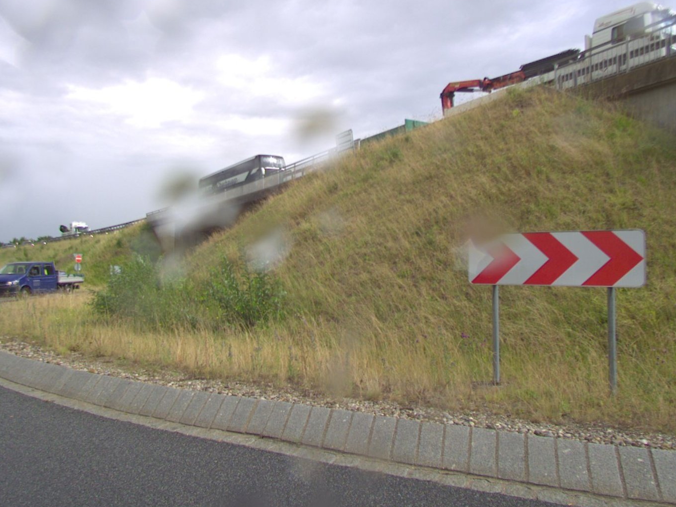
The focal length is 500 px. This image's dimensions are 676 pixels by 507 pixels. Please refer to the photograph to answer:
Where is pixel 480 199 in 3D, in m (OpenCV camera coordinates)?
(2.99, -1.10, 10.74)

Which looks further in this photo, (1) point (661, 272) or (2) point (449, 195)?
(2) point (449, 195)

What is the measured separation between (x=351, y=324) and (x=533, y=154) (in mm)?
5704

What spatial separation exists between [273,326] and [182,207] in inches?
2027

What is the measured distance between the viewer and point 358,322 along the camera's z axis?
324 inches

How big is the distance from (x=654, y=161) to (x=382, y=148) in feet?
34.8

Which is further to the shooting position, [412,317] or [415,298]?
[415,298]

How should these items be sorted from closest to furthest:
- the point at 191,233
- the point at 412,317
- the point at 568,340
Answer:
the point at 568,340 → the point at 412,317 → the point at 191,233

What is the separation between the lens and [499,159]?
39.2 feet

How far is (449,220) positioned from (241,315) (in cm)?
468

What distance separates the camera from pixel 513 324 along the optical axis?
729 centimetres

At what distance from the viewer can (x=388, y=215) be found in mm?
12353

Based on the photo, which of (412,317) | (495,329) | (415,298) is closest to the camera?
(495,329)

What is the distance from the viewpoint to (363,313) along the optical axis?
8.50 metres

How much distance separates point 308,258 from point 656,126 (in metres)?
8.62

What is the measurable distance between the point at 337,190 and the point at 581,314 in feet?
37.2

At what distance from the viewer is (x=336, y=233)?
1334cm

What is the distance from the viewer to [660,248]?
448 cm

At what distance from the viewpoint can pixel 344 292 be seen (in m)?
9.58

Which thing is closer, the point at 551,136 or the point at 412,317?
the point at 412,317

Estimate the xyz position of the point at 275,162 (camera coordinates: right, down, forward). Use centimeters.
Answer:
(-524, -736, 4112)

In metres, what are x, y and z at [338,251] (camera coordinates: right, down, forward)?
(0.00, -0.04, 11.82)

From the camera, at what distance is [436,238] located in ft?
32.7
